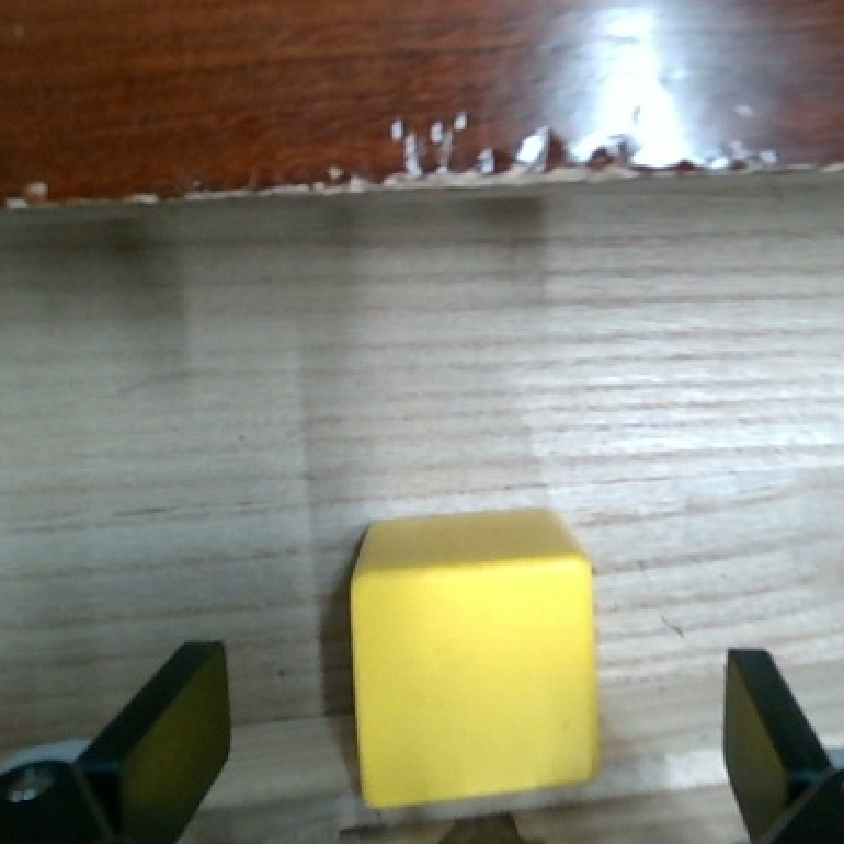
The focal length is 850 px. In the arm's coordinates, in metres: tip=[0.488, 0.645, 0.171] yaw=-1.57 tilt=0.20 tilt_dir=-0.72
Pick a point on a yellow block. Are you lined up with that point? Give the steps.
Yellow block: pixel (474, 654)
Going straight down, the gripper lands at: (478, 644)
Offset right in the picture: about -0.001 m
Offset up in the picture: about -0.002 m
Picture right, in the arm's axes = (cos(yaw), sin(yaw)) = (cos(-1.57), sin(-1.57)) = (0.001, -1.000)
Picture up, in the arm's axes = (-sin(yaw), cos(yaw)) = (1.000, 0.001)
Move = offset right * picture right + offset up * picture up = -0.001 * (0.001, -1.000) + (-0.002) * (1.000, 0.001) = (-0.002, 0.001) m
Target = tip + move = (0.488, 0.645) + (-0.002, 0.001) = (0.486, 0.646) m
Distance to move = sqrt((-0.002)^2 + 0.001^2) = 0.002 m
Lined up (within 0.02 m)? 0.002 < 0.02, so yes
